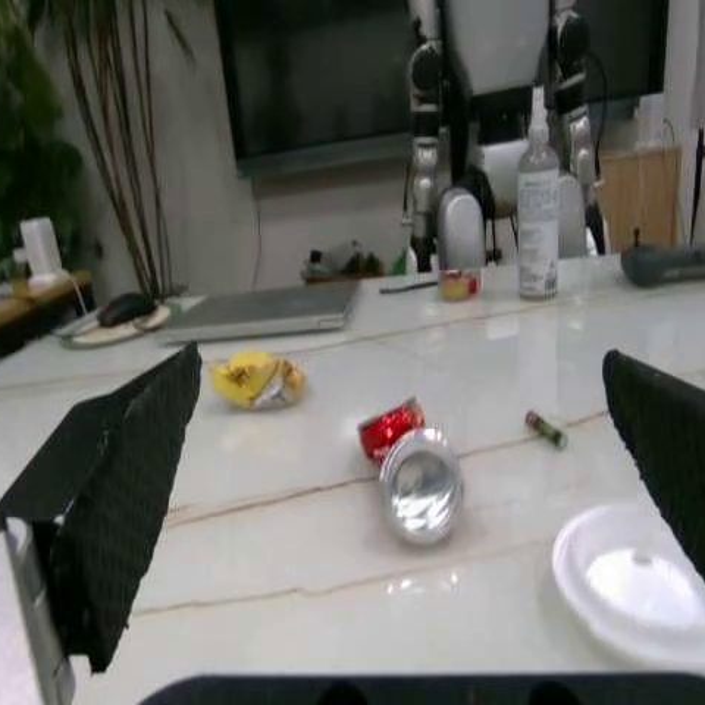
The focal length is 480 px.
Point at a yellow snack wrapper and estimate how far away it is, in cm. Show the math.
Pixel: (256, 381)
Edges: (213, 380), (304, 380)
Apparent size = 304 - 213 = 91 px
Physical size ~ 10.0 cm
Distance = focal length * physical size / apparent size = 480 * 10.0 / 91 = 52.7 cm
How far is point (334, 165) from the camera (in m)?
2.38
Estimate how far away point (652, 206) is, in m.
2.04
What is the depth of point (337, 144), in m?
2.35
